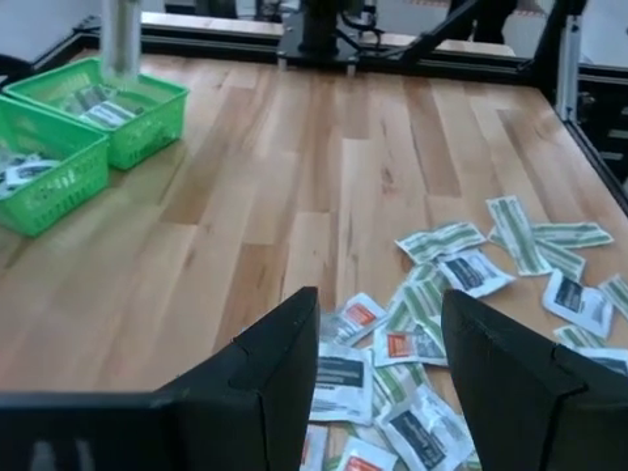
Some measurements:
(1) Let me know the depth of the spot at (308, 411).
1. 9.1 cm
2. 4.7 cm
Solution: 1
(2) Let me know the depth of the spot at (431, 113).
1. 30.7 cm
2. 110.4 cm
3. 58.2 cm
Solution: 3
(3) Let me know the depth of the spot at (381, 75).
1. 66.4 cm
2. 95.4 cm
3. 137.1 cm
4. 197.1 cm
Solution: 1
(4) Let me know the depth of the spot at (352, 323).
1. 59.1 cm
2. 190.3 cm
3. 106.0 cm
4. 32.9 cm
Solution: 4
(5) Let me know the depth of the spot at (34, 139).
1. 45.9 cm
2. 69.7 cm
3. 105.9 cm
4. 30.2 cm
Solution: 1
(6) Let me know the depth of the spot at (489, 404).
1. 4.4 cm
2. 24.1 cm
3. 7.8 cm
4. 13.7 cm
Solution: 3
